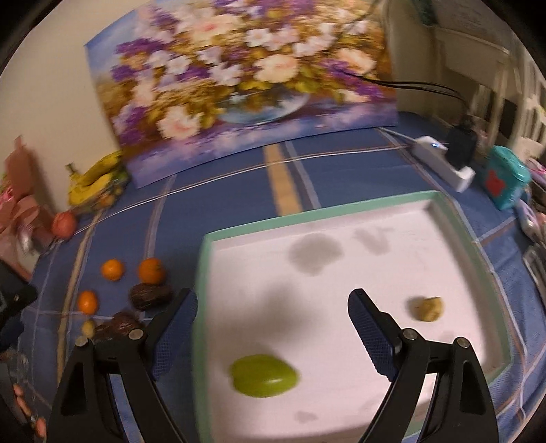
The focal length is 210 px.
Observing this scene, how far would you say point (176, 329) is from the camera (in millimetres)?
76

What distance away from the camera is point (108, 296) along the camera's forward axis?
0.228 metres

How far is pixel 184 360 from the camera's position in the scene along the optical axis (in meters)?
0.164

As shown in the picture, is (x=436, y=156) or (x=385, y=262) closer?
(x=385, y=262)

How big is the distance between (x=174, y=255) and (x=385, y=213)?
27.0 cm

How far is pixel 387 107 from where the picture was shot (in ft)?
1.130

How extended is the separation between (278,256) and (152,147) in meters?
0.334

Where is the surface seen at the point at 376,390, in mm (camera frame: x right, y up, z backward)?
(88, -139, -117)

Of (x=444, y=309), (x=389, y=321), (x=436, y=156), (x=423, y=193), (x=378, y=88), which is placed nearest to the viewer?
(x=389, y=321)

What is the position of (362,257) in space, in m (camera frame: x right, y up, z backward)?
(0.094, -0.036, -0.203)

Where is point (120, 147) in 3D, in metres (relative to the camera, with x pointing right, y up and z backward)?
(-0.316, 0.161, -0.335)

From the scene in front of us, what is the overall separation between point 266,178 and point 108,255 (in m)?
0.302

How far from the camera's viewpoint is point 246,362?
0.429ft

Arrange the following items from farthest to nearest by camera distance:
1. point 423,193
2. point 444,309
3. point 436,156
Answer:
point 436,156
point 423,193
point 444,309

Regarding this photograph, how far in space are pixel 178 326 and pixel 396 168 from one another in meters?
0.339

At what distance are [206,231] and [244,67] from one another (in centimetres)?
28.4

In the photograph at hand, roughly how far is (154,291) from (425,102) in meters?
0.711

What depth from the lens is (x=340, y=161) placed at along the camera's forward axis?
12.22 inches

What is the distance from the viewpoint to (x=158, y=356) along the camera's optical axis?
0.188ft

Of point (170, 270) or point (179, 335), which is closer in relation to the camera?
point (179, 335)

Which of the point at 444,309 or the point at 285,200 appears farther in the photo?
the point at 285,200

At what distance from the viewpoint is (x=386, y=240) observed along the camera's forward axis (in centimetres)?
21.0

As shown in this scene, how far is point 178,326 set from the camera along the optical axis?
0.257 ft
